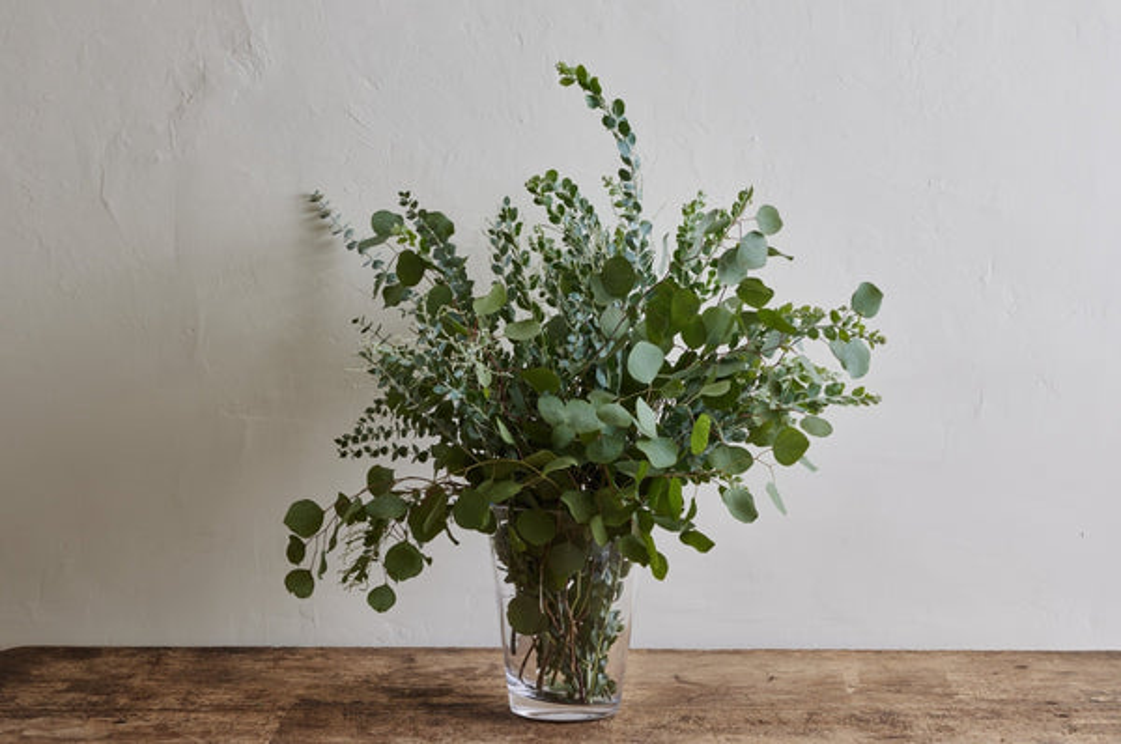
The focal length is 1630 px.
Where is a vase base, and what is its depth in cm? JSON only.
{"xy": [559, 709], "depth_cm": 170.3}
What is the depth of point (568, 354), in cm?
166.2
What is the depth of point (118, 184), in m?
1.946
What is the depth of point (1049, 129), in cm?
195.9
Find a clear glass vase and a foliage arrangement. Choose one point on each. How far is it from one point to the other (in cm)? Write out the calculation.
Clear glass vase: pixel (561, 623), depth ~ 168.5 cm
Foliage arrangement: pixel (576, 389), depth ~ 167.8 cm
Gap across the image ~ 24.3 cm
Depth gap = 168.5 - 167.8 = 0.7 cm
Straight-line distance = sqrt(gap across the image**2 + depth gap**2) = sqrt(24.3**2 + 0.7**2) = 24.3 cm
